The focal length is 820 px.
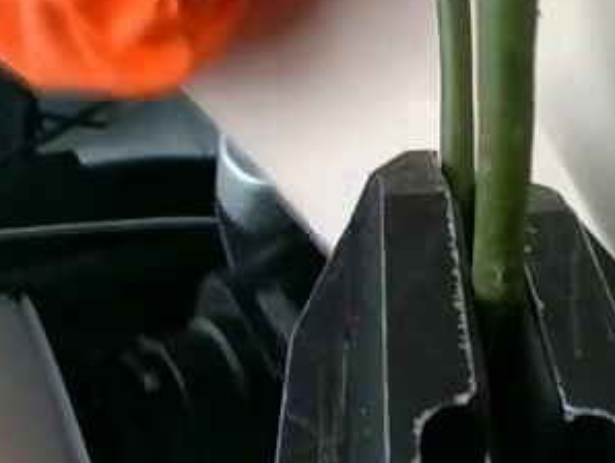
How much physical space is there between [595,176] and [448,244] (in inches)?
2.58

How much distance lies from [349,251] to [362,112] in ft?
0.309

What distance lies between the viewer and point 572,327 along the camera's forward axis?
6.3 cm

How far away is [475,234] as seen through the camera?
0.223ft

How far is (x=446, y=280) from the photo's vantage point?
0.065 metres

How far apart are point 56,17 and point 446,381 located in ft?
0.528

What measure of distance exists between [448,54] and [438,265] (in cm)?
2.8

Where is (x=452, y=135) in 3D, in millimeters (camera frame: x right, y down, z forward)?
(15, -10, 81)

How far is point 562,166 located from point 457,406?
0.081 meters

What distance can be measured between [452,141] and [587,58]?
5.2 cm

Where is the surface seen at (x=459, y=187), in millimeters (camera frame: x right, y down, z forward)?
(14, -4, 77)

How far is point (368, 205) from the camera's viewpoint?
0.075 m

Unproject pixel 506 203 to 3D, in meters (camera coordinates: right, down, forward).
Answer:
(0.016, -0.002, 0.065)

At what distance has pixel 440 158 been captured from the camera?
0.082 meters

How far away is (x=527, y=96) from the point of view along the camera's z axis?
0.205ft

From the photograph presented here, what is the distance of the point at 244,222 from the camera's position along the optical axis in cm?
44.1

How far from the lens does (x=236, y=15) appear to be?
16.8cm

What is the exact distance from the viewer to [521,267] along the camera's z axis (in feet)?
0.220
